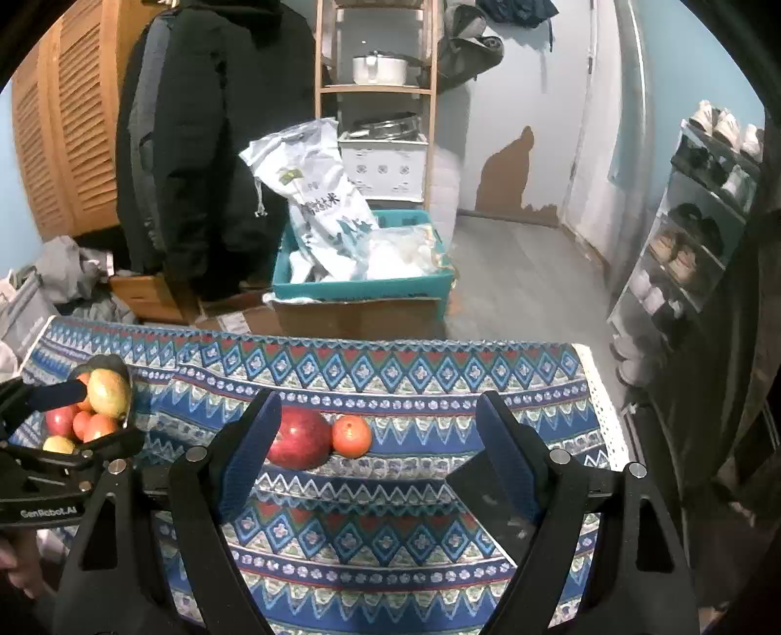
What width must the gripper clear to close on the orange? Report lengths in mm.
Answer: Approx. 42 mm
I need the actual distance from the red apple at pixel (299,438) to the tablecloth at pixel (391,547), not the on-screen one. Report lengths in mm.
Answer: Approx. 145 mm
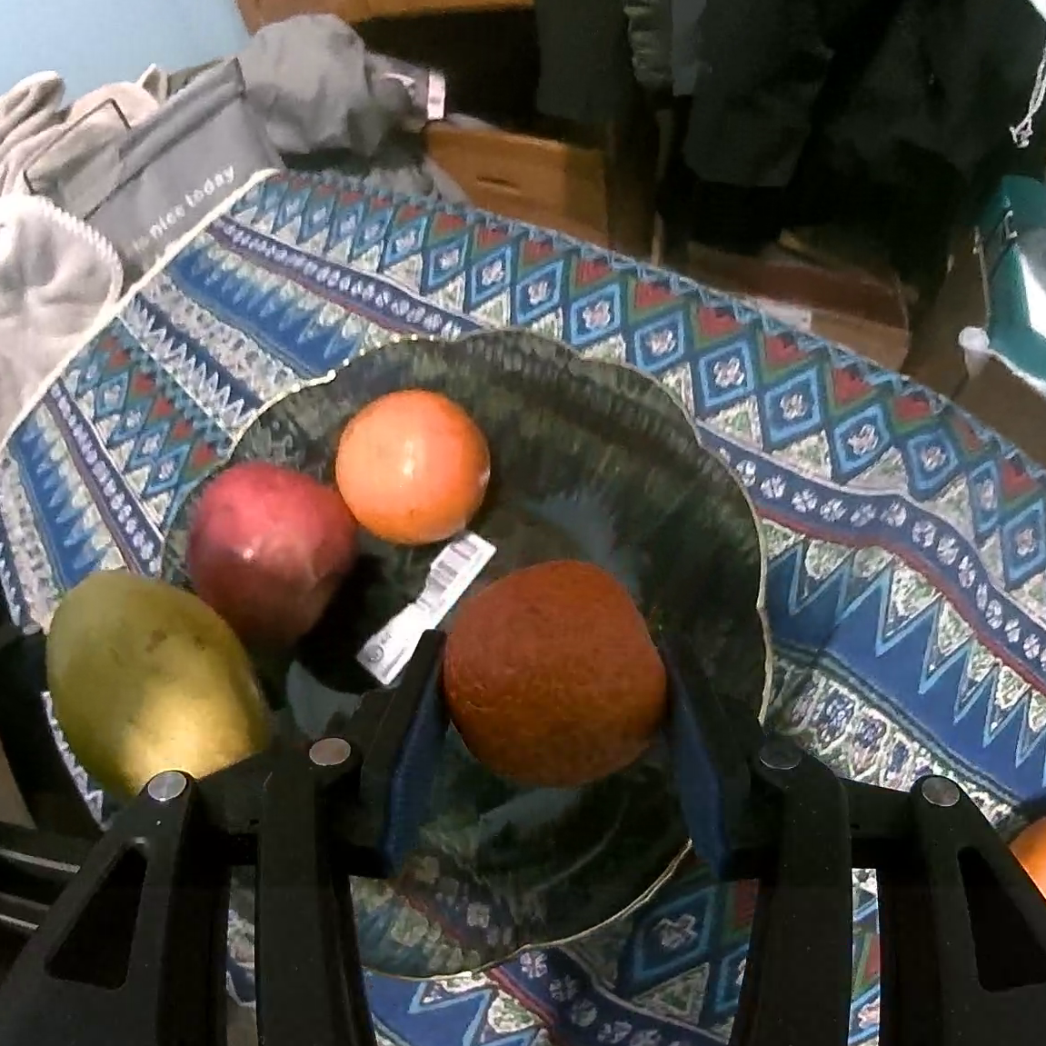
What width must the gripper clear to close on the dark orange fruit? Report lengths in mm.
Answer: Approx. 40 mm
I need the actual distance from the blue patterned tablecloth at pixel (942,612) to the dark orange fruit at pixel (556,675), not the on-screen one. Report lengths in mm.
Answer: Approx. 165 mm
